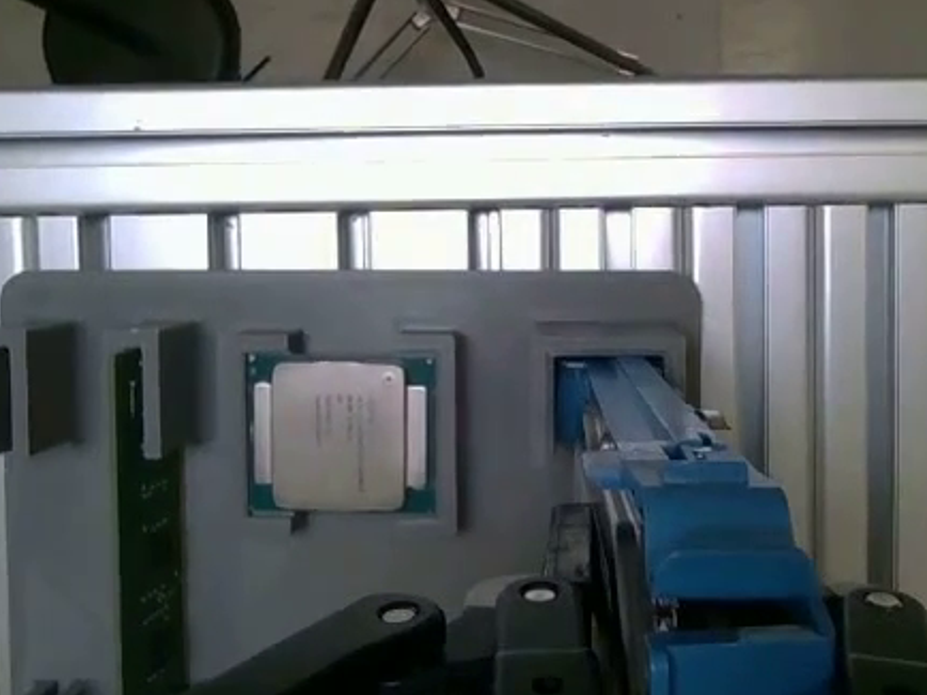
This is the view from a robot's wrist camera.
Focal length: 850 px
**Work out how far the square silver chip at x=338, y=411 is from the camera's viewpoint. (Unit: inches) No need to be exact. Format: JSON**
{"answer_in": 9}

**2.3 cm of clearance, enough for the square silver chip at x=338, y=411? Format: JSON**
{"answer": false}

